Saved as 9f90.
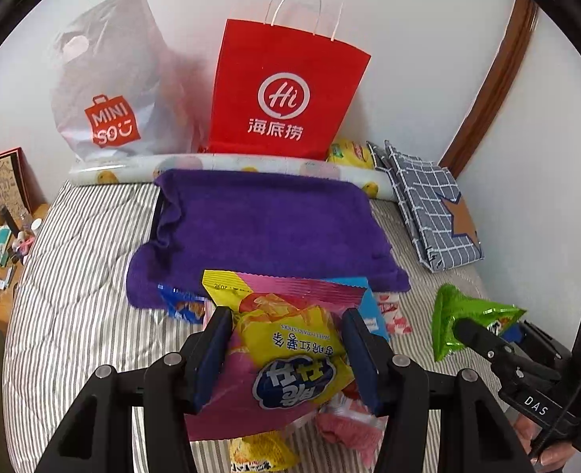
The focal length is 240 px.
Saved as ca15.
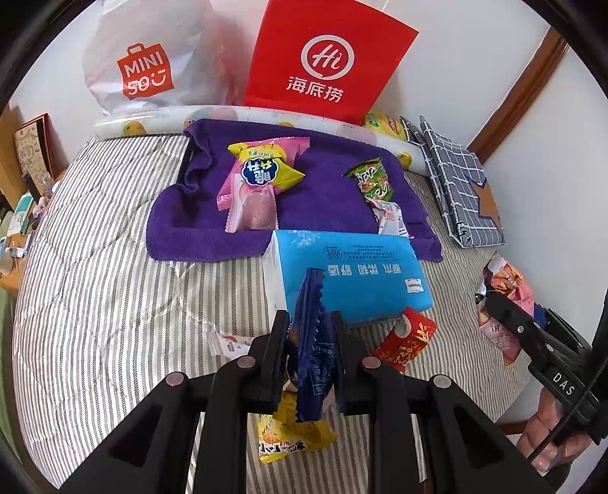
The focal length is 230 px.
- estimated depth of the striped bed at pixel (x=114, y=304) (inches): 6.5
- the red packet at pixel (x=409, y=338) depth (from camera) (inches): 7.8
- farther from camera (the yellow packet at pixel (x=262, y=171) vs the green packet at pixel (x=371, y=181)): green packet
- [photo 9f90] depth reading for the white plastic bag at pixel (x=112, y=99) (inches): 9.7
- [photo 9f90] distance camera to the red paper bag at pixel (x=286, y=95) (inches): 13.9
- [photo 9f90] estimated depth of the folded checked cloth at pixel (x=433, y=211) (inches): 19.0
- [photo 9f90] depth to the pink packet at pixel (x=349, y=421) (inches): 6.8
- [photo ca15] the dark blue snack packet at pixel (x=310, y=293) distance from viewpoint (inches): 4.3
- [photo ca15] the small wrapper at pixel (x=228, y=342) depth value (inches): 6.2
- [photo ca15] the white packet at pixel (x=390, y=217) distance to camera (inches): 11.7
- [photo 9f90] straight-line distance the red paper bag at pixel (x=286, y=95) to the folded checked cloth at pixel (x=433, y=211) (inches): 15.4
